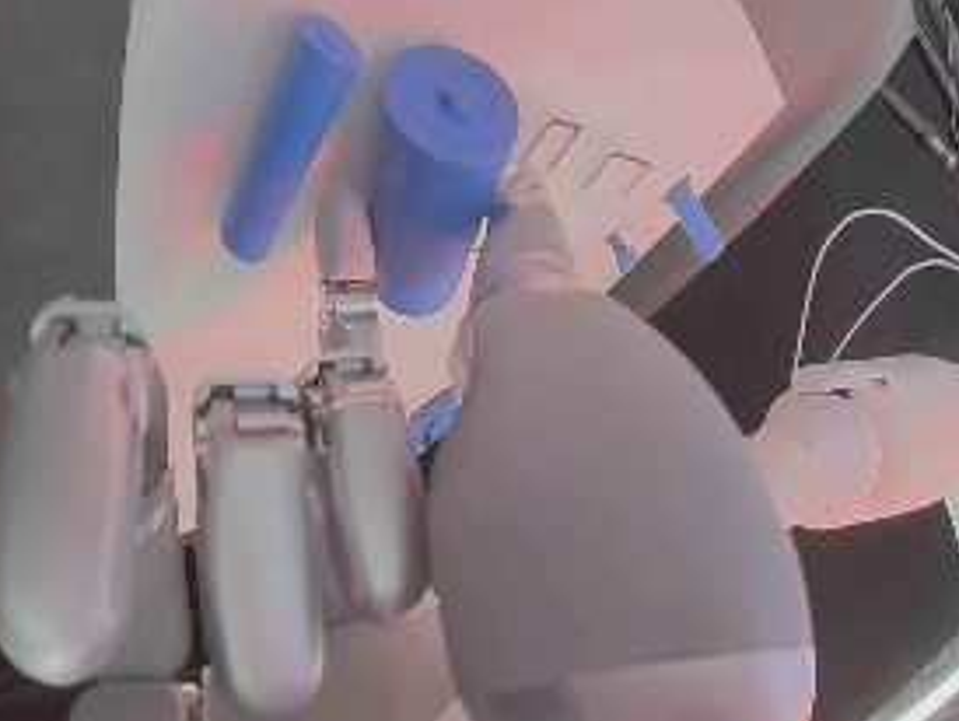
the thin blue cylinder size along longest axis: 4.8 cm
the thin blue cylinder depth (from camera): 8.8 cm
